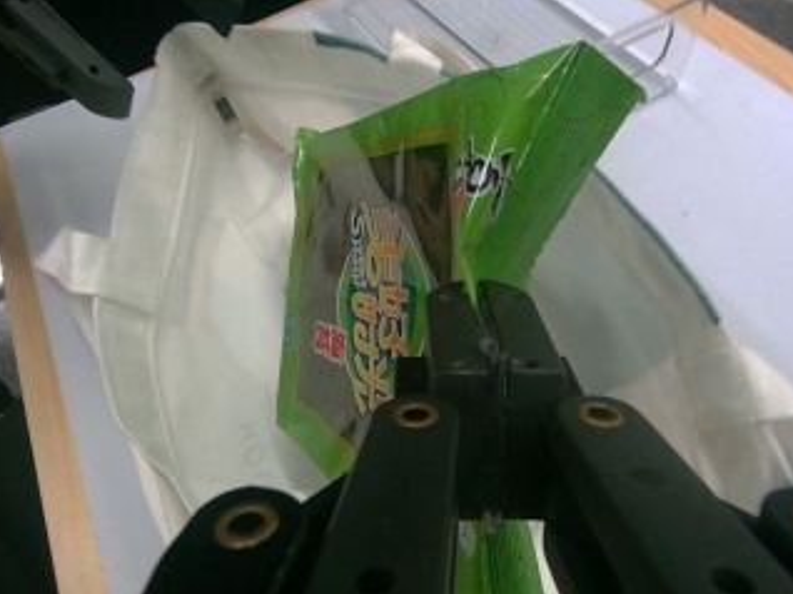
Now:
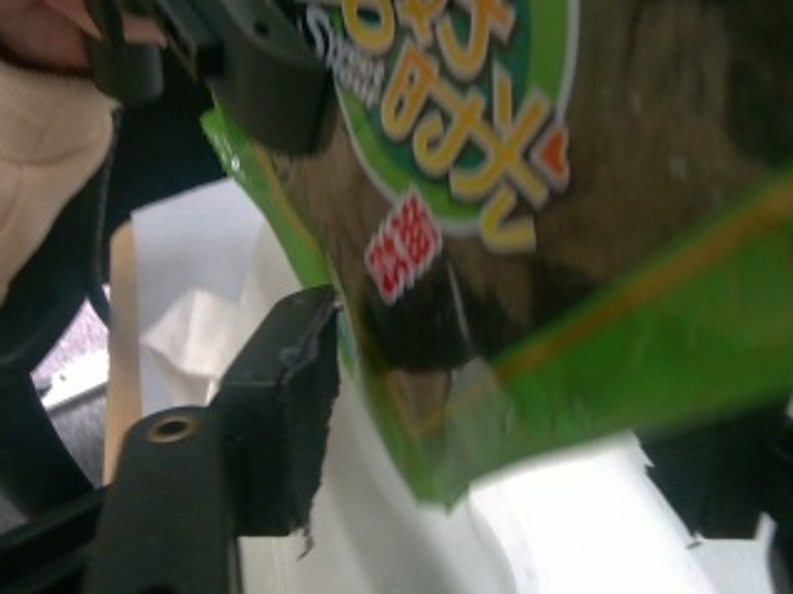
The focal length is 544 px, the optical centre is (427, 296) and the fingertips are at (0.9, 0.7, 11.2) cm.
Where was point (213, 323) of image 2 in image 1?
[88, 256]
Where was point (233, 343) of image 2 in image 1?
[109, 270]
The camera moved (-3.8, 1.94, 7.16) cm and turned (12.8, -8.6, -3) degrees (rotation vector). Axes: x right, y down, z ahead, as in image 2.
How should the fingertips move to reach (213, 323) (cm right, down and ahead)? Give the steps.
Match in image 1: (88, 256)
Lens distortion: small
With the camera's turn undone = (88, 256) rotated by (-12.8, 8.6, 3) degrees = (190, 362)
Disparity in y = 362 - 323 = 39 px
Pixels from centre = 362 - 296 = 66 px
Depth = (focal length * move down - pixels from centre * move ahead) / disparity = (544 * 1.94 - 66 * 7.16) / 39 = (1055.36 - 472.56) / 39 = 582.8 / 39 = 14.9 cm
Right of the camera = (x - centre x) * depth / focal length = (213 - 427) * 14.9 / 544 = -5.9 cm
Down from the camera = (y - centre y) * depth / focal length = (323 - 296) * 14.9 / 544 = 0.7 cm
From the fingertips = (right, down, depth) - fingertips = (-5.9, 0.7, 14.9) - (0.9, 0.7, 11.2) = (-6.8, 0.0, 3.7) cm
Is that point where the fingertips would close? no
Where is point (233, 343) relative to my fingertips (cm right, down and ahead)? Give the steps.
Match in image 1: (109, 270)
Lens distortion: small
With the camera's turn undone = (109, 270) rotated by (-12.8, 8.6, 3) degrees = (206, 376)
Disparity in y = 376 - 343 = 33 px
Pixels from centre = 376 - 296 = 80 px
Depth = (focal length * move down - pixels from centre * move ahead) / disparity = (544 * 1.94 - 80 * 7.16) / 33 = (1055.36 - 572.8) / 33 = 482.56 / 33 = 14.6 cm
Right of the camera = (x - centre x) * depth / focal length = (233 - 427) * 14.6 / 544 = -5.2 cm
Down from the camera = (y - centre y) * depth / focal length = (343 - 296) * 14.6 / 544 = 1.3 cm
From the fingertips = (right, down, depth) - fingertips = (-5.2, 1.3, 14.6) - (0.9, 0.7, 11.2) = (-6.1, 0.6, 3.4) cm
Is that point where the fingertips would close? no
